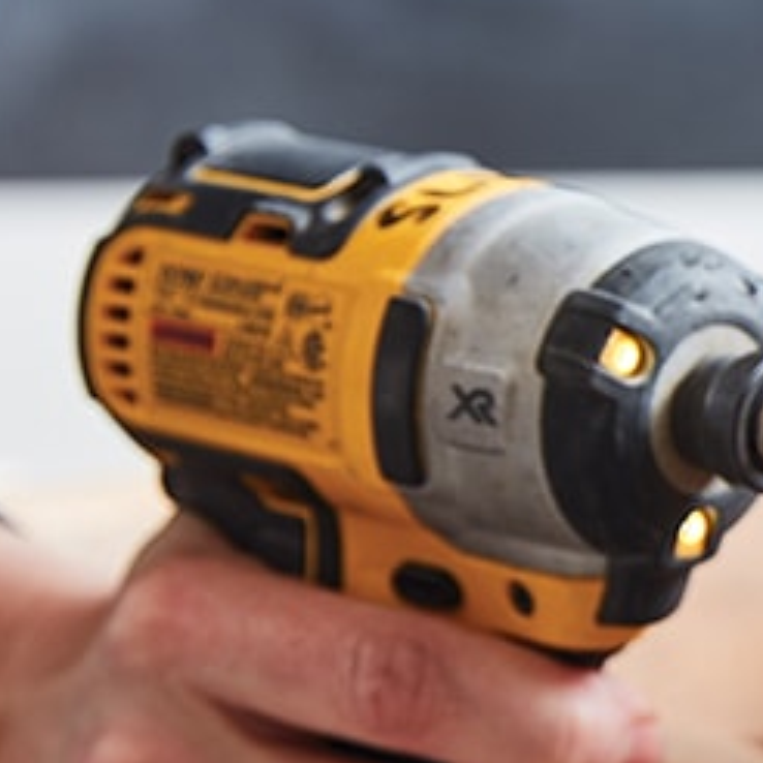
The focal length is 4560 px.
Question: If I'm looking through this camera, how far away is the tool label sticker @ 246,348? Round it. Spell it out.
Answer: seventy-five centimetres

